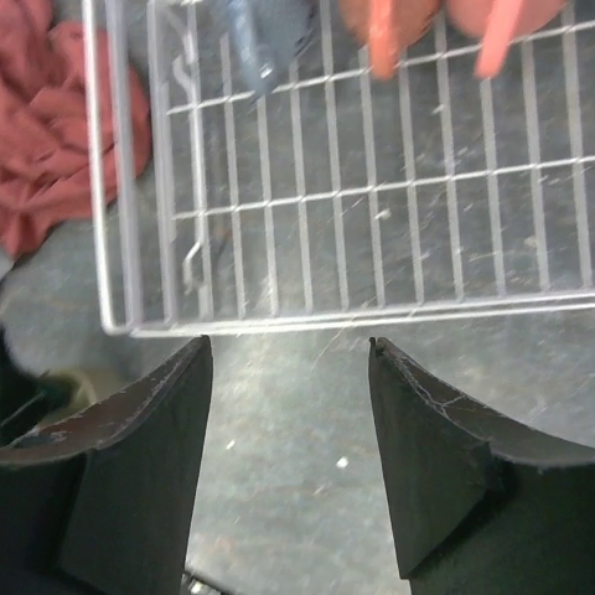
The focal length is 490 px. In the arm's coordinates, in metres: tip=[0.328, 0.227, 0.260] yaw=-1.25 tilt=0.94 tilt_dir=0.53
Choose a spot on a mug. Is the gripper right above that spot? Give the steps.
Mug: at (387, 25)
Where the gripper would land: (376, 327)
Gap right in the image ≈ 0.020 m
Gap up in the image ≈ 0.178 m
Image right, in the arm's axes = (cos(yaw), sin(yaw)) = (cos(-1.25), sin(-1.25)) = (0.315, -0.949)
Image up, in the arm's axes = (-sin(yaw), cos(yaw)) = (0.949, 0.315)
Move = gap right × image right + gap up × image up = 0.020 × (0.315, -0.949) + 0.178 × (0.949, 0.315) = (0.175, 0.037) m
New position = tip + move = (0.328, 0.227) + (0.175, 0.037) = (0.503, 0.264) m
Length of the move = √(0.175² + 0.037²) = 0.179 m
Lined up (within 0.02 m)? 0.179 ≥ 0.02, so no
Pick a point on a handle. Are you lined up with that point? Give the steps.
Handle: at (500, 42)
Where the gripper would land: (376, 327)
Gap right in the image ≈ 0.081 m
Gap up in the image ≈ 0.161 m
Image right, in the arm's axes = (cos(yaw), sin(yaw)) = (cos(-1.25), sin(-1.25)) = (0.315, -0.949)
Image up, in the arm's axes = (-sin(yaw), cos(yaw)) = (0.949, 0.315)
Move = gap right × image right + gap up × image up = 0.081 × (0.315, -0.949) + 0.161 × (0.949, 0.315) = (0.178, -0.026) m
New position = tip + move = (0.328, 0.227) + (0.178, -0.026) = (0.506, 0.201) m
Length of the move = √(0.178² + (-0.026)²) = 0.180 m
Lined up (within 0.02 m)? 0.180 ≥ 0.02, so no
